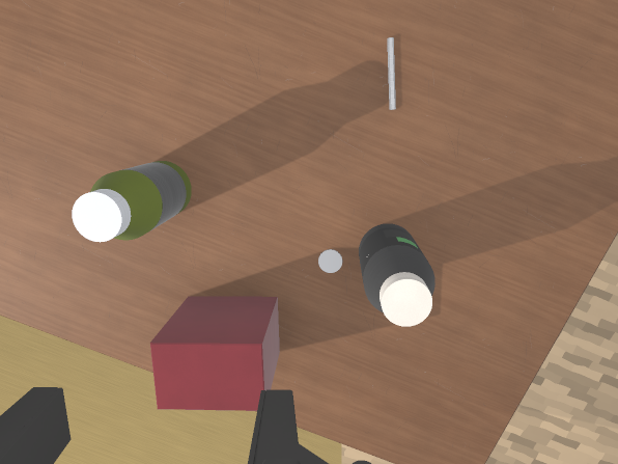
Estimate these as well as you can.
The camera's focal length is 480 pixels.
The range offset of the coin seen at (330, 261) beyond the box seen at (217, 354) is 7.1 cm.
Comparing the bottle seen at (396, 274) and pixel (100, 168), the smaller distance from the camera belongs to the bottle seen at (396, 274).
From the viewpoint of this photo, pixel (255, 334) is 33.7 cm away.
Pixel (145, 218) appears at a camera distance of 30.8 cm.
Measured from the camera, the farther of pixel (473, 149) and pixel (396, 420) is pixel (396, 420).
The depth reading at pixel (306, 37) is 36.0 cm.
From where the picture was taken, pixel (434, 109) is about 36.6 cm away.
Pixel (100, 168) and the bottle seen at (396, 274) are 25.6 cm apart.
